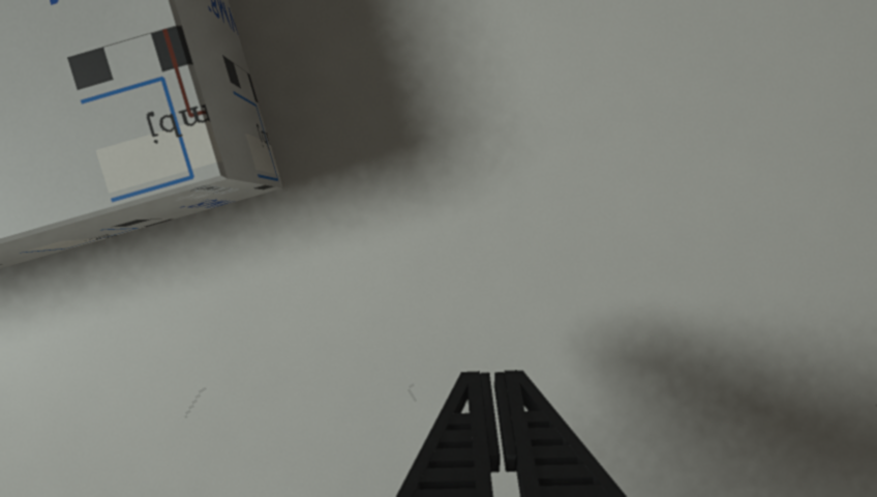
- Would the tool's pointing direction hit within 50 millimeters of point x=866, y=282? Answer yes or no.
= no
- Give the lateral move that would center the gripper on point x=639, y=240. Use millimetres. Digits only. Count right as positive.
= 39
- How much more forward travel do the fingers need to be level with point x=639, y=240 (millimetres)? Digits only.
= 36
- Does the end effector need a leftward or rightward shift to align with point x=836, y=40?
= right
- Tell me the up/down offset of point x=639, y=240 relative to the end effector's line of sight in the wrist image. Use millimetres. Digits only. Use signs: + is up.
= 11
